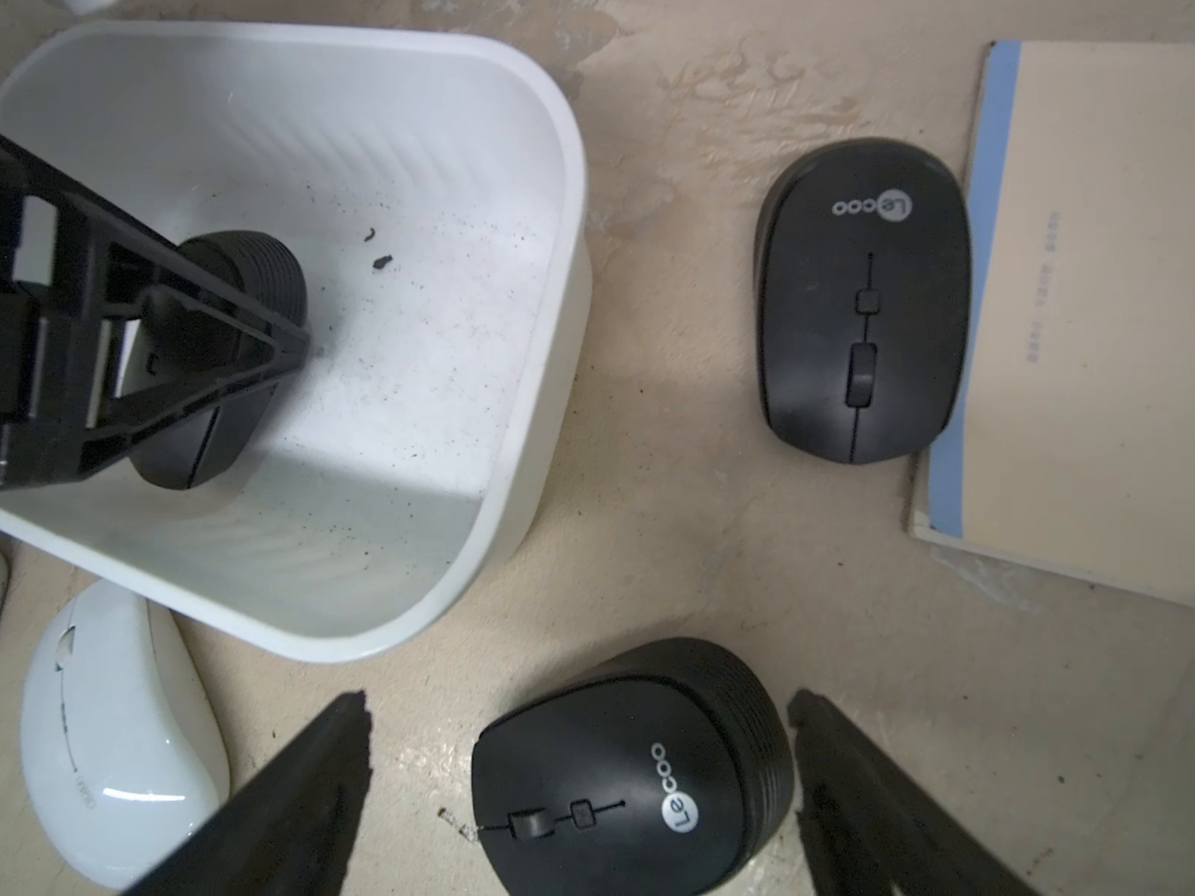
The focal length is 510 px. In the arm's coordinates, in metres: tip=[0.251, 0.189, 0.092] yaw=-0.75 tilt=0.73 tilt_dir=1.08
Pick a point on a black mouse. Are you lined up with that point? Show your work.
Black mouse: at (265, 280)
Spot straight below the gripper: (624, 675)
Error right in the picture ≈ -0.131 m
Error up in the picture ≈ 0.125 m
Picture right, in the arm's axes = (cos(yaw), sin(yaw)) = (cos(-0.75), sin(-0.75)) = (0.732, -0.682)
Picture up, in the arm's axes = (-sin(yaw), cos(yaw)) = (0.682, 0.732)
Move = error right · picture right + error up · picture up = -0.131 · (0.732, -0.682) + 0.125 · (0.682, 0.732) = (-0.011, 0.181) m
Goal = tip + move = (0.251, 0.189) + (-0.011, 0.181) = (0.240, 0.370) m
Distance to move = √((-0.011)² + 0.181²) = 0.181 m
Lined up (within 0.02 m)? 0.181 ≥ 0.02, so no
